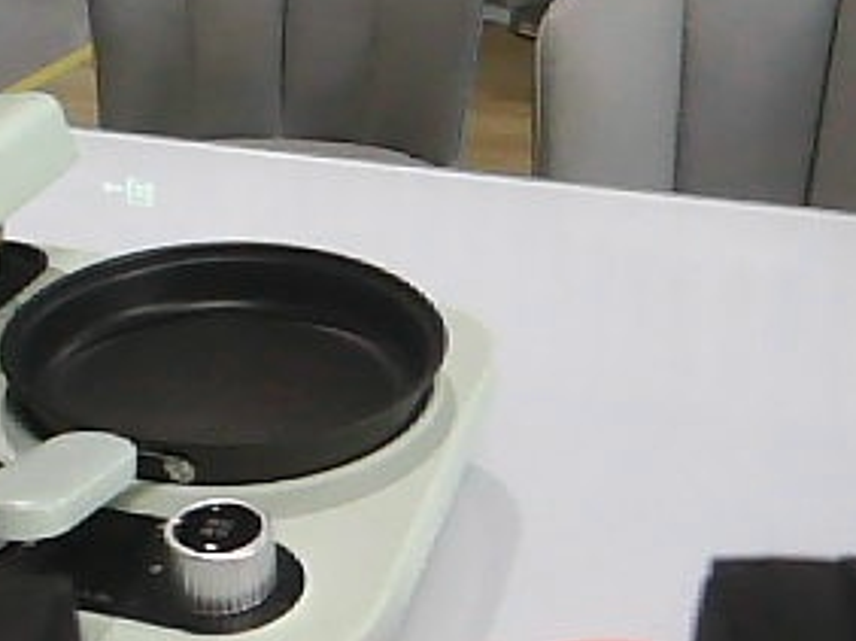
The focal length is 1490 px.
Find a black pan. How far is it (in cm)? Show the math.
Location: (250, 363)
Endpoints: (1, 364), (438, 364)
Apparent size = 438 - 1 = 437 px
True size ≈ 15.6 cm
Distance = focal length * true size / apparent size = 1490 * 15.6 / 437 = 53.2 cm
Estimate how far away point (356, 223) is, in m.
0.864
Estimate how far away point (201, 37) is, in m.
1.829
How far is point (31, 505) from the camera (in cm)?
40.9
